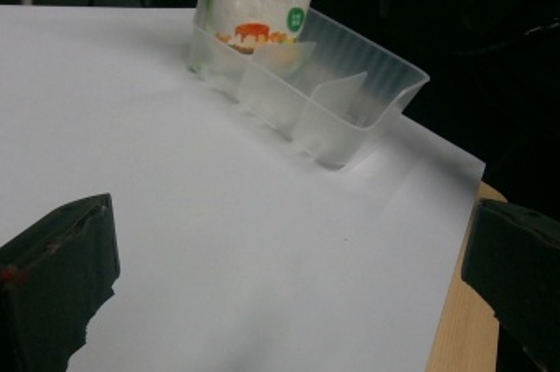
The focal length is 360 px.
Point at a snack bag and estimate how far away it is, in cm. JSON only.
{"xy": [247, 23], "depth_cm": 38.2}
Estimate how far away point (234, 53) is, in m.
0.348
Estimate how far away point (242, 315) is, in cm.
19.8
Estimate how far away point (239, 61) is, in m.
0.350
